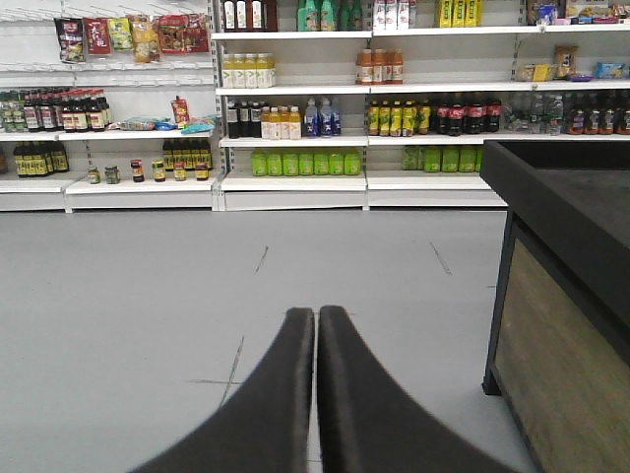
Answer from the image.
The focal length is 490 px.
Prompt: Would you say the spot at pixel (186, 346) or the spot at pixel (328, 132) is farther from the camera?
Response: the spot at pixel (328, 132)

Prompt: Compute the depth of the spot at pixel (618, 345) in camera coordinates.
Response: 78 cm

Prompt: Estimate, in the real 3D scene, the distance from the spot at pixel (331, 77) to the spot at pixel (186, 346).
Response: 195 cm

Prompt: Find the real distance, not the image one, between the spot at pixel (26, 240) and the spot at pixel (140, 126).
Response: 89 cm

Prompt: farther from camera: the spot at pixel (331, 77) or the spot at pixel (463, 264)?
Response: the spot at pixel (331, 77)

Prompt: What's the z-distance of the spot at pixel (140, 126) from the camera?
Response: 292 cm

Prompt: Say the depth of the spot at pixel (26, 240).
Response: 256 cm

